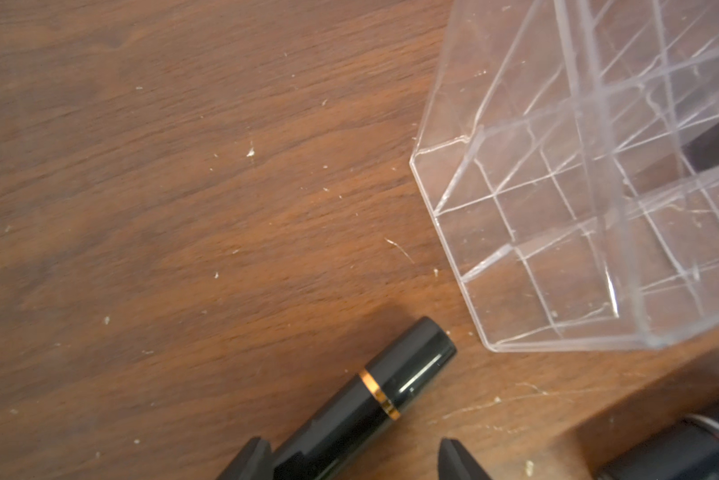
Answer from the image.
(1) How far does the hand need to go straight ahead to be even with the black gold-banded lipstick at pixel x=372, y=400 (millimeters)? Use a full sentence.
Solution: The forward offset of the black gold-banded lipstick at pixel x=372, y=400 from the gripper's fingertips along the tool axis is 13 millimeters.
